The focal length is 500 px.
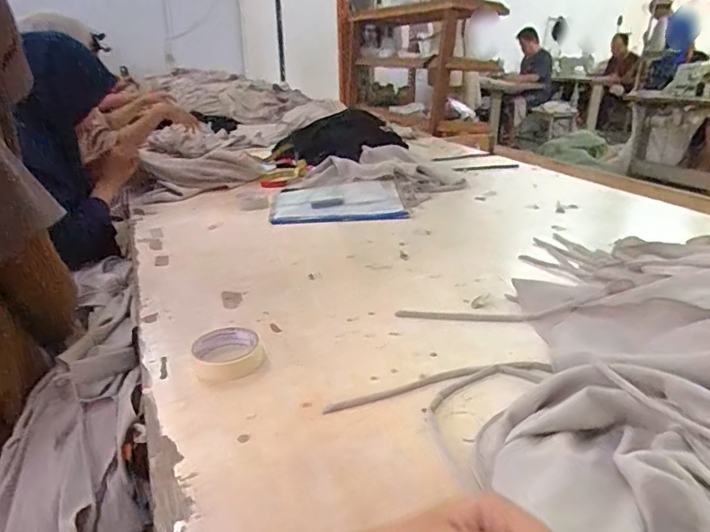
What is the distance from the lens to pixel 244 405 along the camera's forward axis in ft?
1.80

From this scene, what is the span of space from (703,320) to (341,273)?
1.716 feet

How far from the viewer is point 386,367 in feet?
2.03

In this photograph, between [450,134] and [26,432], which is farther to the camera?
[450,134]

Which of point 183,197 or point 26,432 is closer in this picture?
point 26,432

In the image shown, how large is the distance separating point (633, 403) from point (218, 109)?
2.49 meters

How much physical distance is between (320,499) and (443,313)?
0.36 m

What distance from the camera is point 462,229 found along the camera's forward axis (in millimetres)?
1072

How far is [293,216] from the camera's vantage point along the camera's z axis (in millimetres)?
1165

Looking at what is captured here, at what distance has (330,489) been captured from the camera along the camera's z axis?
1.464 feet

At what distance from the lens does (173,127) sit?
5.902 feet

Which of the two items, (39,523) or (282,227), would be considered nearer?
(39,523)

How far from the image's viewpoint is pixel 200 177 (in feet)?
4.64

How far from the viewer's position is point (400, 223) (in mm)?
1115

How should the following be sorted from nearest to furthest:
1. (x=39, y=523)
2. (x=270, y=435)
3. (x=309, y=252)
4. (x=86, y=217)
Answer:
(x=270, y=435) < (x=39, y=523) < (x=309, y=252) < (x=86, y=217)

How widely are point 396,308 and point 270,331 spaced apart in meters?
0.19

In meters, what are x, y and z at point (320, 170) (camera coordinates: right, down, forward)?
(-0.095, -0.264, 1.381)

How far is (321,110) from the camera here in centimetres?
202.9

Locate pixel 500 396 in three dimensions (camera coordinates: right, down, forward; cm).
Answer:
(16.0, 14.4, 55.2)

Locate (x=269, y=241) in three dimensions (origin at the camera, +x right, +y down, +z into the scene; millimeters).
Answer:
(-178, -51, 1039)

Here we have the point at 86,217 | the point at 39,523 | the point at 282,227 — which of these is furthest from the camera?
the point at 86,217

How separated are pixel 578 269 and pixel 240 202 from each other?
0.81 meters

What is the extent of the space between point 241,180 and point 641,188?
1263 mm
